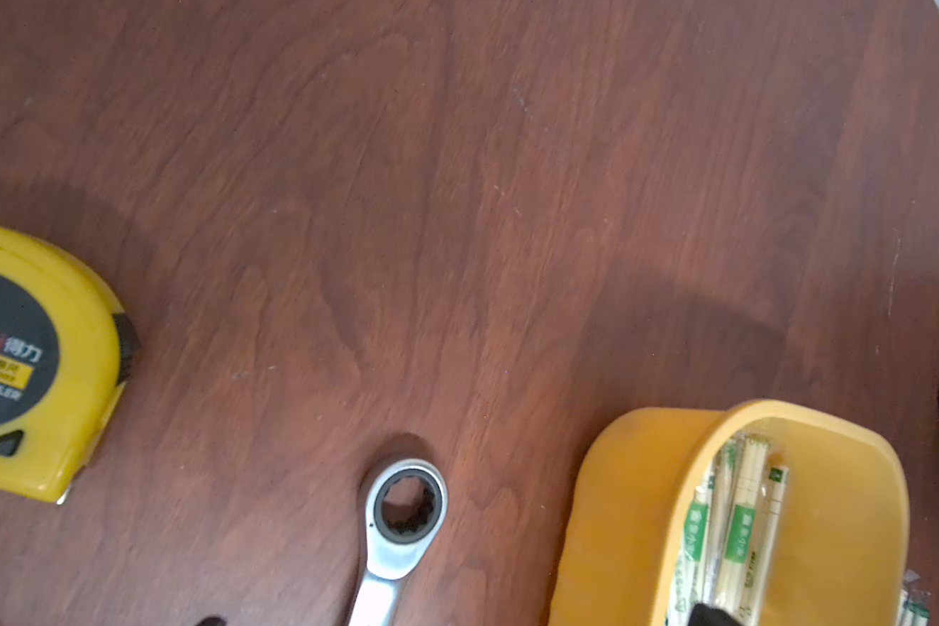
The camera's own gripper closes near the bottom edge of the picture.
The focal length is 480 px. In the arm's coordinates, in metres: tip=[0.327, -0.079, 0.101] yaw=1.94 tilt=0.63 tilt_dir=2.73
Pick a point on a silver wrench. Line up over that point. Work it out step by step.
Silver wrench: at (395, 544)
Where the gripper would land: (369, 499)
Offset right in the image ≈ 0.010 m
Offset up in the image ≈ -0.017 m
Image right, in the arm's axes = (cos(yaw), sin(yaw)) = (cos(1.94), sin(1.94)) = (-0.361, 0.933)
Image up, in the arm's axes = (-sin(yaw), cos(yaw)) = (-0.933, -0.361)
Move = offset right × image right + offset up × image up = 0.010 × (-0.361, 0.933) + (-0.017) × (-0.933, -0.361) = (0.012, 0.015) m
New position = tip + move = (0.327, -0.079) + (0.012, 0.015) = (0.339, -0.064) m
Length of the move = √(0.012² + 0.015²) = 0.019 m
Lined up already (within 0.02 m)? 0.019 < 0.02, so yes
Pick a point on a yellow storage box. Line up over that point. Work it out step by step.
Yellow storage box: at (830, 608)
Where the gripper would land: (369, 499)
Offset right in the image ≈ 0.236 m
Offset up in the image ≈ -0.084 m
Image right, in the arm's axes = (cos(yaw), sin(yaw)) = (cos(1.94), sin(1.94)) = (-0.361, 0.933)
Image up, in the arm's axes = (-sin(yaw), cos(yaw)) = (-0.933, -0.361)
Move = offset right × image right + offset up × image up = 0.236 × (-0.361, 0.933) + (-0.084) × (-0.933, -0.361) = (-0.007, 0.251) m
New position = tip + move = (0.327, -0.079) + (-0.007, 0.251) = (0.320, 0.172) m
Length of the move = √((-0.007)² + 0.251²) = 0.251 m
Lined up already (within 0.02 m)? 0.251 ≥ 0.02, so no
